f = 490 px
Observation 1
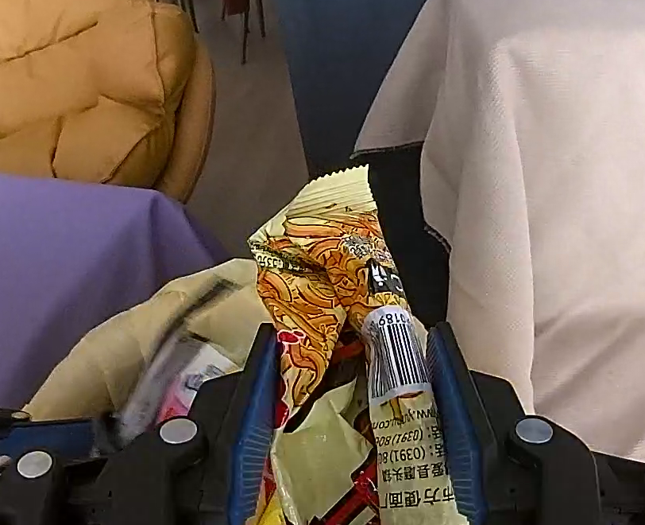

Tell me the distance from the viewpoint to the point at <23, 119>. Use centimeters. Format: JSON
{"result_cm": 87}
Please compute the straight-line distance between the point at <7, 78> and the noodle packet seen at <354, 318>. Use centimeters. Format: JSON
{"result_cm": 112}
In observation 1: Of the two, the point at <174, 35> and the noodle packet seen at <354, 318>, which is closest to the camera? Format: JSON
{"result": "noodle packet seen at <354, 318>"}
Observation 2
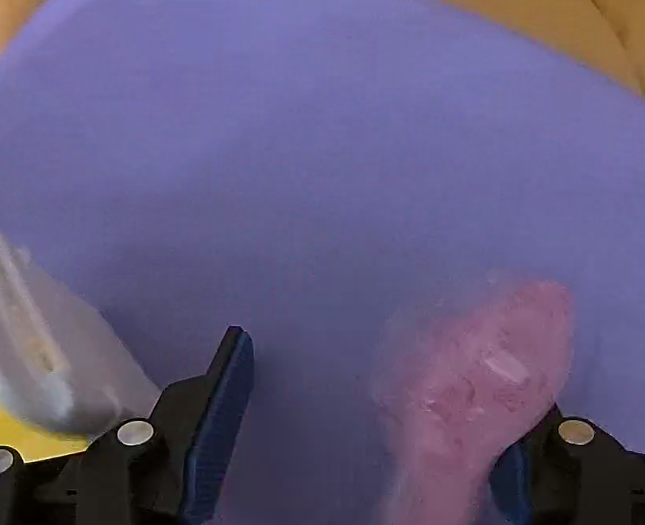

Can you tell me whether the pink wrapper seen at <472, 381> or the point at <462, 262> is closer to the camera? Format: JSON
{"result": "pink wrapper seen at <472, 381>"}
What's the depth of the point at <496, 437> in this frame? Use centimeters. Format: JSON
{"result_cm": 8}
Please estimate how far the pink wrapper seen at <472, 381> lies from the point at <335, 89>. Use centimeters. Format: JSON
{"result_cm": 12}
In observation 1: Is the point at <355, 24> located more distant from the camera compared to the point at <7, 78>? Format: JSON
{"result": false}
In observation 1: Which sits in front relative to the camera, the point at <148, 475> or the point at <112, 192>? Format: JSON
{"result": "point at <148, 475>"}
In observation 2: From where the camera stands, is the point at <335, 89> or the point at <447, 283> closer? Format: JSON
{"result": "point at <447, 283>"}
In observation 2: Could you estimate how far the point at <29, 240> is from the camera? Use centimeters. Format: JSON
{"result_cm": 16}
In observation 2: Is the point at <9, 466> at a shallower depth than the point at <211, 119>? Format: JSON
{"result": true}
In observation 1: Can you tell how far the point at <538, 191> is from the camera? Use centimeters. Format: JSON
{"result_cm": 25}
